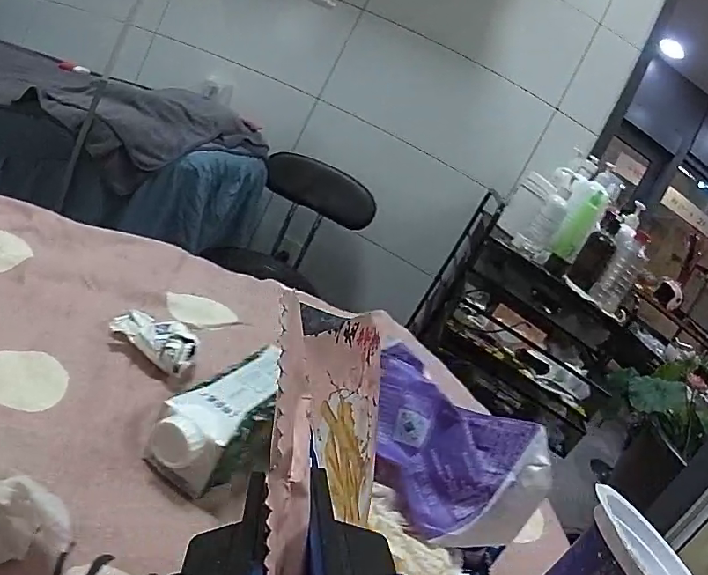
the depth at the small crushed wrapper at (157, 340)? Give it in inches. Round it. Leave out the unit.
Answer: 14
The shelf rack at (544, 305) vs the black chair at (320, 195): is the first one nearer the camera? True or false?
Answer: True
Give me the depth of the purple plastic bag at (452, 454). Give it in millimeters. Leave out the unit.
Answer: 287
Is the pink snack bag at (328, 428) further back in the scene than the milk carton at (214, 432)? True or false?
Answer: False
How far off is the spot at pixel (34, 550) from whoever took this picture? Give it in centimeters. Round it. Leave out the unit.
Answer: 20
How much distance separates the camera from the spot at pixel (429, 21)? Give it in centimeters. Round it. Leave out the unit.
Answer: 138
